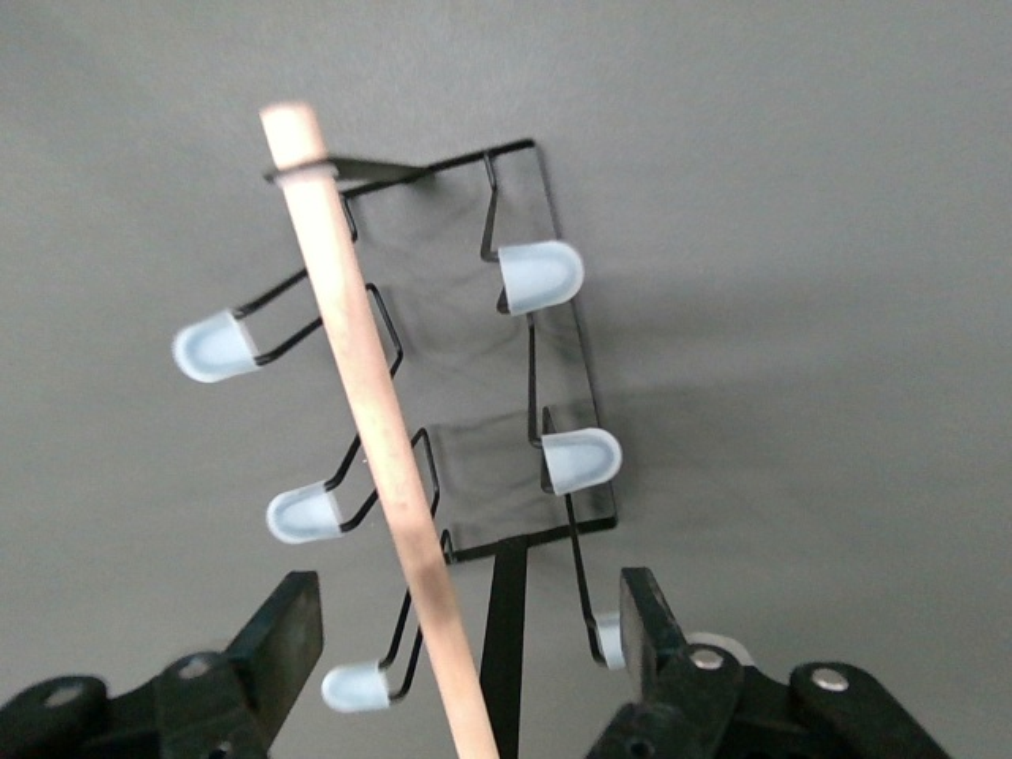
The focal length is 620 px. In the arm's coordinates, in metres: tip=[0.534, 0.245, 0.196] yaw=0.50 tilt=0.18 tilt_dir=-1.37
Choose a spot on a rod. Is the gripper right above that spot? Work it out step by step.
Rod: pixel (372, 411)
Going straight down, the gripper lands at: (511, 404)
Gap right in the image ≈ -0.030 m
Gap up in the image ≈ 0.051 m
Image right, in the arm's axes = (cos(yaw), sin(yaw)) = (cos(0.50), sin(0.50)) = (0.878, 0.479)
Image up, in the arm's axes = (-sin(yaw), cos(yaw)) = (-0.479, 0.878)
Move = gap right × image right + gap up × image up = -0.030 × (0.878, 0.479) + 0.051 × (-0.479, 0.878) = (-0.051, 0.030) m
Goal = tip + move = (0.534, 0.245) + (-0.051, 0.030) = (0.483, 0.275) m
Distance to move = √((-0.051)² + 0.030²) = 0.059 m
Lined up (within 0.02 m)? 0.059 ≥ 0.02, so no
